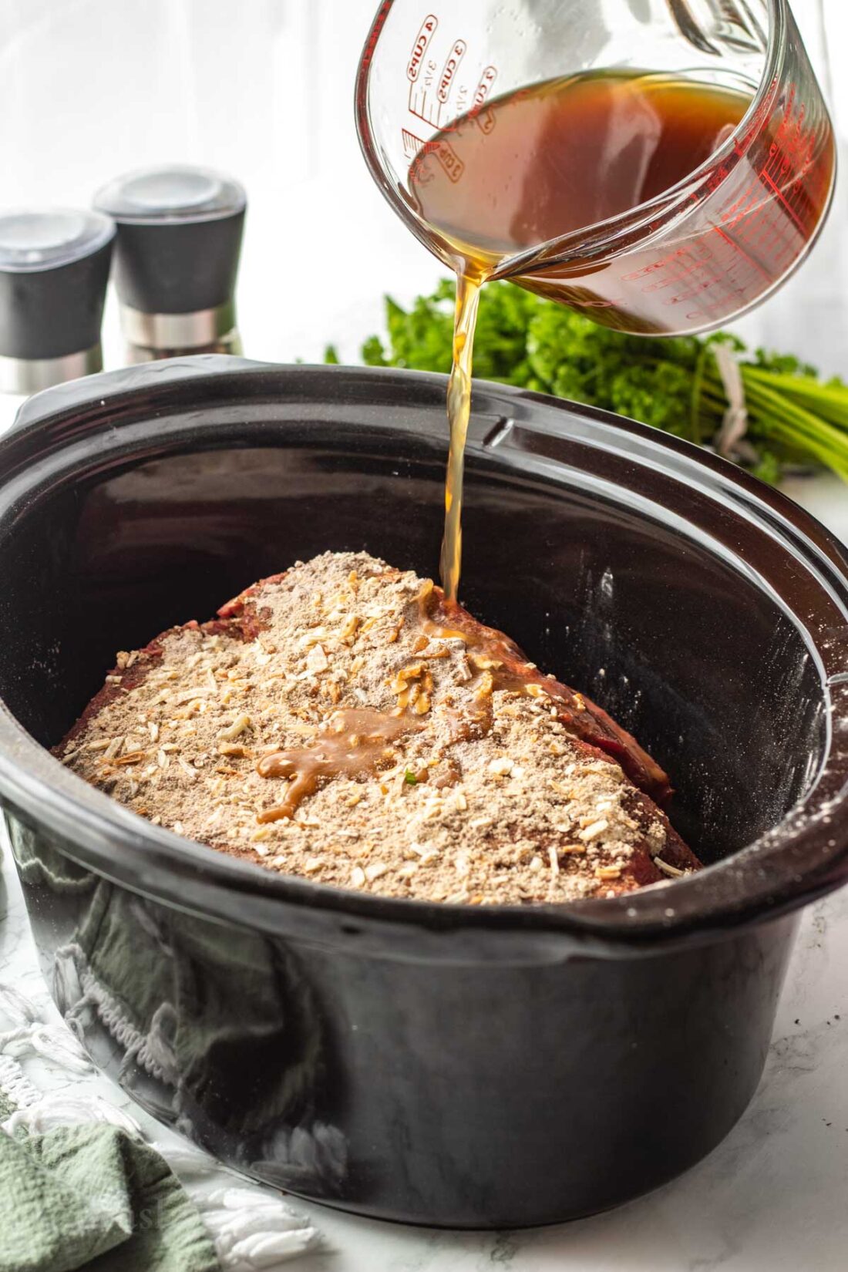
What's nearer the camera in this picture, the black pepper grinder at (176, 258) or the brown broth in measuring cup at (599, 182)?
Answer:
the brown broth in measuring cup
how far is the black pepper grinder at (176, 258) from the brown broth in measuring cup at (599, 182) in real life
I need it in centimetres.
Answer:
26.6 centimetres
